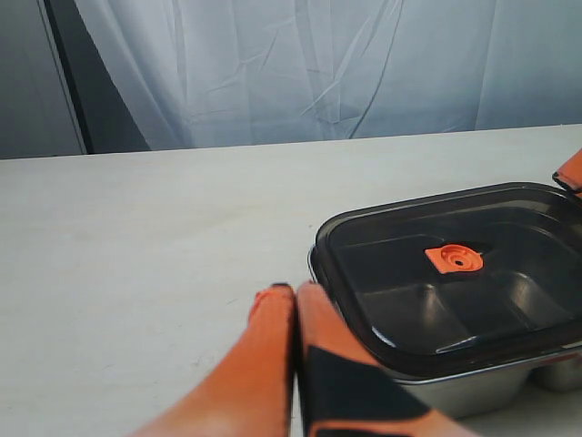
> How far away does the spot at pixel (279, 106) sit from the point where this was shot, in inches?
~29.2 in.
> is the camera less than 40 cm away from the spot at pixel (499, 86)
No.
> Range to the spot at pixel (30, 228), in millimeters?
~502 mm.
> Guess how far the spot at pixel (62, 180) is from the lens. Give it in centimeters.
~59.3 cm.
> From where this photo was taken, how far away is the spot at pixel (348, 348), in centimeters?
~8.3 cm.
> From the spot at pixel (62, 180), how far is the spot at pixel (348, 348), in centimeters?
~59.8 cm.
